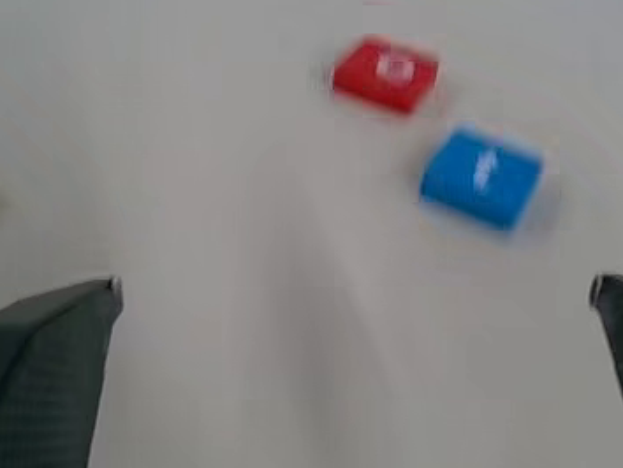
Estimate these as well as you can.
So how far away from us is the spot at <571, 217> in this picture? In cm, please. It's roughly 24.4 cm from the lens.
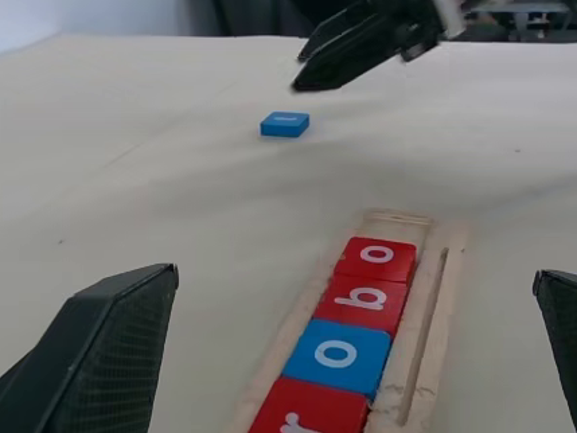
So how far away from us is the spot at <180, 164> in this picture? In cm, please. It's roughly 38.3 cm from the lens.
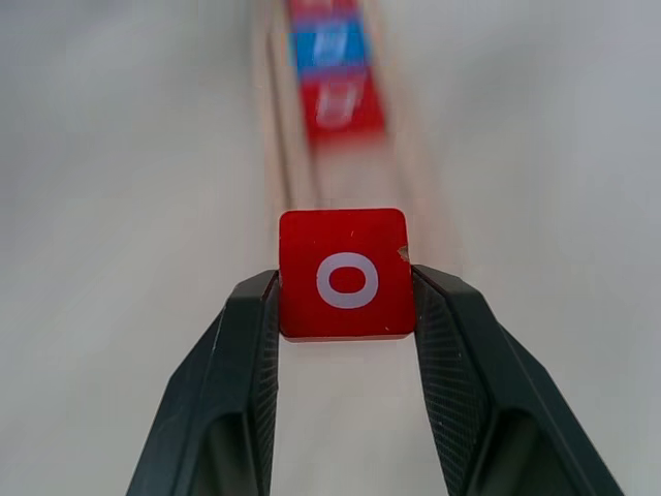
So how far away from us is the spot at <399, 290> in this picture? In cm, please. It's roughly 9.7 cm from the lens.
